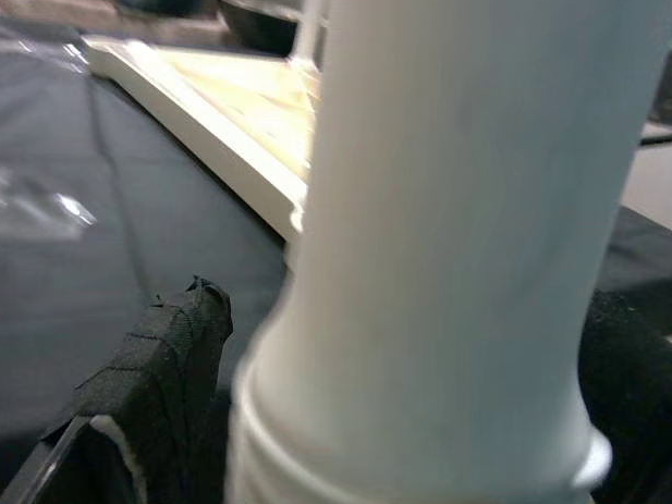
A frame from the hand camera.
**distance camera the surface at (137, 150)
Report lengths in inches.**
The camera is 17.0 inches from the surface at (137, 150).

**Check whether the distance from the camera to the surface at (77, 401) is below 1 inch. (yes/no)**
No.

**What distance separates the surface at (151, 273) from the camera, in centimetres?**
It's about 28.2 centimetres away.

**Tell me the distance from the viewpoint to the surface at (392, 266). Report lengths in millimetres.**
Depth: 62 millimetres.

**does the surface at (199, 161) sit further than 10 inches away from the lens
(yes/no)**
Yes.

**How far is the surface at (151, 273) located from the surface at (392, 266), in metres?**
Just about 0.254 metres.

